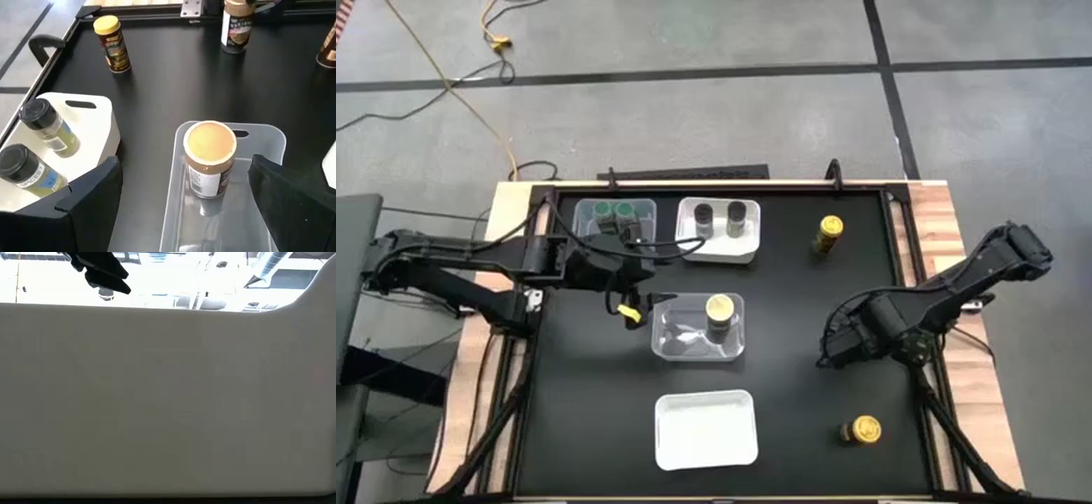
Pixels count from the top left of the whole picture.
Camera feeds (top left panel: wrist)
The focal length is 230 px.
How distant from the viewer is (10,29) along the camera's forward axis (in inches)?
98.33

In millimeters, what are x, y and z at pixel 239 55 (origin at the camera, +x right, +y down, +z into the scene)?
(160, -161, 513)

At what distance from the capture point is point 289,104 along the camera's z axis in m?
0.420

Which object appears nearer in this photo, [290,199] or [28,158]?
[290,199]

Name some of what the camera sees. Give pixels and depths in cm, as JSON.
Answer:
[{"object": "tan-lidded spice jar", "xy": [210, 159], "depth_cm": 24.1}]

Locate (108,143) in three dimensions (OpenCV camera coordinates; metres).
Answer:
(-0.093, 0.028, 0.349)

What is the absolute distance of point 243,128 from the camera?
31.0cm

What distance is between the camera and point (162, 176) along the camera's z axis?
1.193 ft

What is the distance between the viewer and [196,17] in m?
0.588

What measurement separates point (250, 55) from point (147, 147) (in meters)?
0.315

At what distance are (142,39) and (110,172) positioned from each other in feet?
1.842

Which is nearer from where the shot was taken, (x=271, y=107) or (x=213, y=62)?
(x=271, y=107)

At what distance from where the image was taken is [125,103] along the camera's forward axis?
464mm

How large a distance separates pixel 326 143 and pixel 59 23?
2780 millimetres

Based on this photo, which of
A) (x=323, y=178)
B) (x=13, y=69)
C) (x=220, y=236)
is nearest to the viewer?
(x=220, y=236)

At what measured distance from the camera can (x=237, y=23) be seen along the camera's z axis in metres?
0.457

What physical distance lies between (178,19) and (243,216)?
1.683 ft

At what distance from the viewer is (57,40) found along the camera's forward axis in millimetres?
554
